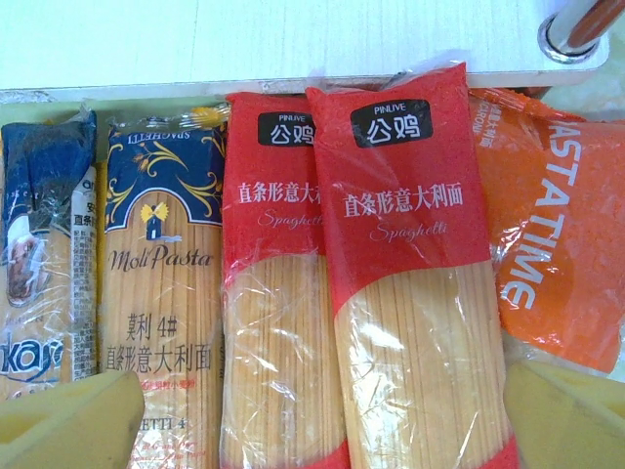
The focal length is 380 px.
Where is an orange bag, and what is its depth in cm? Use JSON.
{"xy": [557, 244], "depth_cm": 19.4}
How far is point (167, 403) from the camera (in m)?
0.20
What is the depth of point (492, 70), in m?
0.21
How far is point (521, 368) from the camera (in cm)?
8.5
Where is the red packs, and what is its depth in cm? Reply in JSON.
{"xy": [420, 293], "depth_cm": 19.0}
